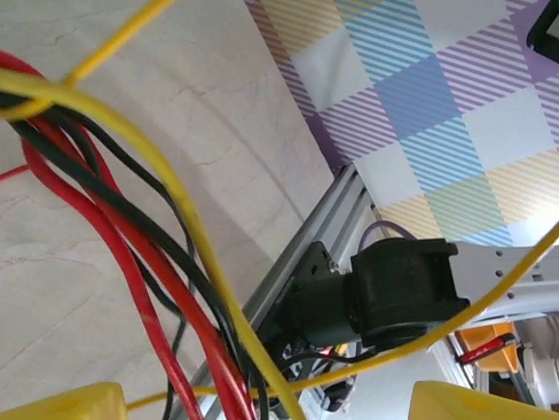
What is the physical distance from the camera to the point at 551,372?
3.757ft

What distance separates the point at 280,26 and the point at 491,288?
1.514 ft

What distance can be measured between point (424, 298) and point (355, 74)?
38.6 centimetres

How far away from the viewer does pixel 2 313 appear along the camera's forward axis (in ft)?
0.728

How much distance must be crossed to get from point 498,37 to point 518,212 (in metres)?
0.237

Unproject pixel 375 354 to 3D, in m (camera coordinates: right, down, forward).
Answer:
(0.078, 0.118, 0.364)

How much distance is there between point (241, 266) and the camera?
393 mm

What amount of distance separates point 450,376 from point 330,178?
0.425 m

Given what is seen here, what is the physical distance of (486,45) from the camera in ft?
1.851

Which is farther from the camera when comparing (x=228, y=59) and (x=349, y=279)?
(x=228, y=59)

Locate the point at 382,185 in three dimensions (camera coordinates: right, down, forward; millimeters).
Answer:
(155, -37, 690)

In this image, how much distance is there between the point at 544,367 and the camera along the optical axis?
3.773 ft

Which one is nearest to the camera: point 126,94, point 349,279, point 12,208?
point 12,208

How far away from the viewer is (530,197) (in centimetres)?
62.3

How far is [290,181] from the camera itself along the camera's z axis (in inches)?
20.19

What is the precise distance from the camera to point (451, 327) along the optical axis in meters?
0.331

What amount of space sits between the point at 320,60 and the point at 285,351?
42.1 centimetres

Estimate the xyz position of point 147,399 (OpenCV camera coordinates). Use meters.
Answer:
(-0.083, 0.120, 0.274)

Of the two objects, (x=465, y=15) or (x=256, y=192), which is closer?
(x=256, y=192)

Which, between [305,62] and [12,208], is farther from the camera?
[305,62]

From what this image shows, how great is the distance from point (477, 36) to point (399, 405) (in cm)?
46.9

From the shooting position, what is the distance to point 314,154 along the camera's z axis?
1.932ft

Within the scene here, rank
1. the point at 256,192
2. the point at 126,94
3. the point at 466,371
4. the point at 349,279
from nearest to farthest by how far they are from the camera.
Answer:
the point at 126,94, the point at 349,279, the point at 256,192, the point at 466,371
